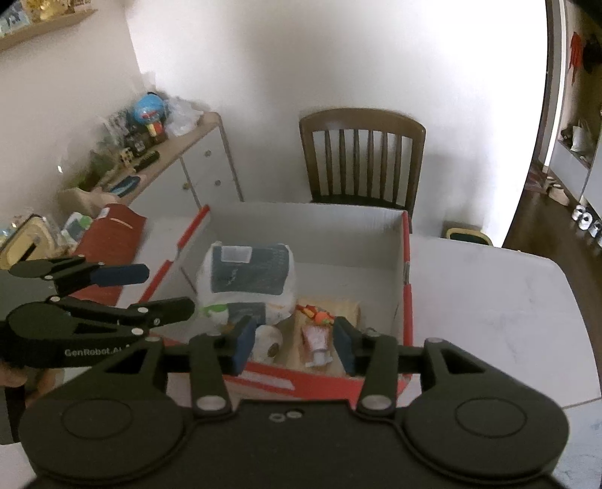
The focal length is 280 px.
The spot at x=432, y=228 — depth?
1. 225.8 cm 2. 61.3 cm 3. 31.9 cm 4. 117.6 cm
4.
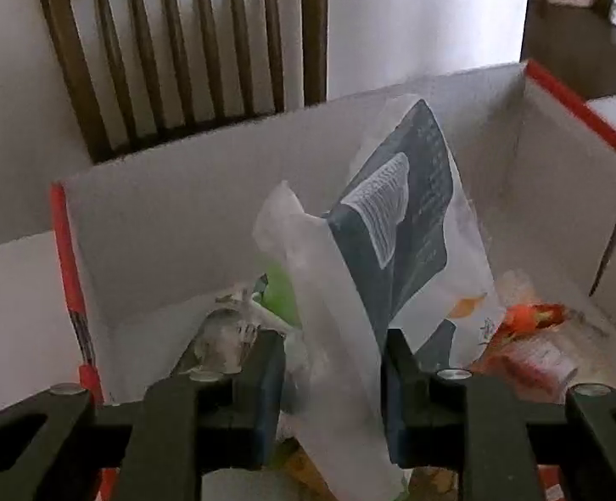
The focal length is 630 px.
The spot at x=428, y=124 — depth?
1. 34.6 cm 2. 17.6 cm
2.
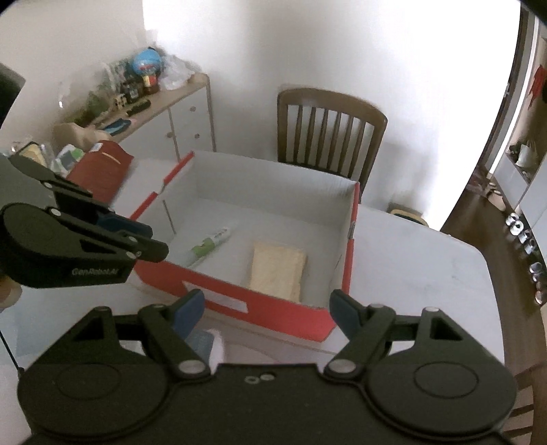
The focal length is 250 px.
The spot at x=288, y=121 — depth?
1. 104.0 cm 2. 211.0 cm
1.
